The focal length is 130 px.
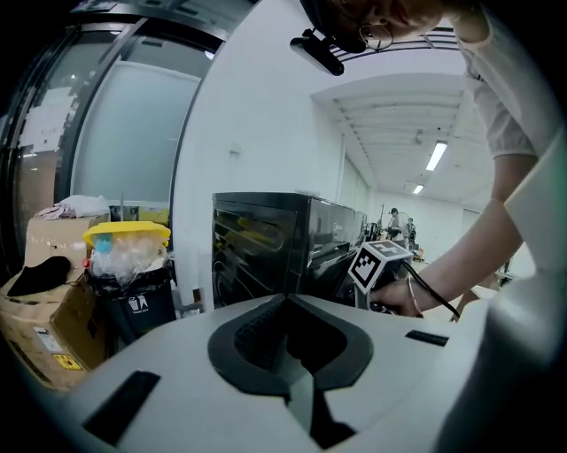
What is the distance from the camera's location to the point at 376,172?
3.759 m

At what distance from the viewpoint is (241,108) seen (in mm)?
829

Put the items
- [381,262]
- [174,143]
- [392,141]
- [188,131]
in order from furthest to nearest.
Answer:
[392,141], [174,143], [188,131], [381,262]

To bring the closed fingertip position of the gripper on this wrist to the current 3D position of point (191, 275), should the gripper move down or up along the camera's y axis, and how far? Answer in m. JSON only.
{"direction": "down", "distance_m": 0.304}

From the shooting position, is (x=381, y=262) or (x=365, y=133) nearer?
(x=381, y=262)

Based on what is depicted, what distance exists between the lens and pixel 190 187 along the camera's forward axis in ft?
2.530

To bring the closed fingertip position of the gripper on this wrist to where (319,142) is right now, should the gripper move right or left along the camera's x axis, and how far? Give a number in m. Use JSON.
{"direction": "right", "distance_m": 0.499}

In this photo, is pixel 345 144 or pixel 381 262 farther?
pixel 345 144

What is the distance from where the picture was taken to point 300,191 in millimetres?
1607

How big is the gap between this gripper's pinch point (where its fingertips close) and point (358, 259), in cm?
18.0

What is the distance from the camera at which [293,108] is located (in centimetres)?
117.5

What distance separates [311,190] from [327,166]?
57.3cm

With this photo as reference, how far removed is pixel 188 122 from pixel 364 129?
3.160m

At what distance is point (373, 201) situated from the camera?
4333mm

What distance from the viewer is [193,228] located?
850 millimetres

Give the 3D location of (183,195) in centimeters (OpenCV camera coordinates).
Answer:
(-65.9, -22.3, 75.6)

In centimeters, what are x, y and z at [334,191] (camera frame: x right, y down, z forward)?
(92.9, -69.1, 228.9)

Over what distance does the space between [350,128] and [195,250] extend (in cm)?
325.8

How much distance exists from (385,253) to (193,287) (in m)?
1.214

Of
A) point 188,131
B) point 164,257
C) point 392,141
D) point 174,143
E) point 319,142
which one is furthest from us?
point 392,141

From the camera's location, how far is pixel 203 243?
91.9cm

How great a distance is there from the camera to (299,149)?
141.6 cm

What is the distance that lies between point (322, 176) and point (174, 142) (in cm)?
188.2

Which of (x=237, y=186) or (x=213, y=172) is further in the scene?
(x=237, y=186)

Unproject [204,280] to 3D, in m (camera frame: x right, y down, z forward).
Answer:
(-0.598, 0.391, 0.892)

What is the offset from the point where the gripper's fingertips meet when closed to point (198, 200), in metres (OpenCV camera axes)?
(-0.599, -0.258, 0.728)

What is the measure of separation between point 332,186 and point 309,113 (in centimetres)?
121.4
